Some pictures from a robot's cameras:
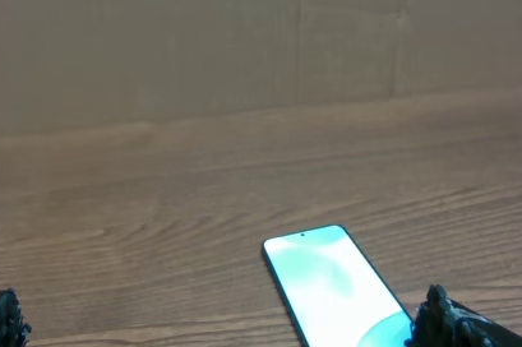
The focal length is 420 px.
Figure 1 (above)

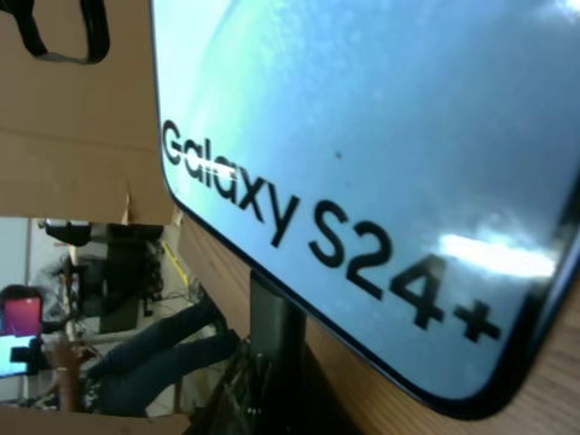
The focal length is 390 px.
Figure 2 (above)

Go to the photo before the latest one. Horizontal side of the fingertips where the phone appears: right
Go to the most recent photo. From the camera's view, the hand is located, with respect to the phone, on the left.
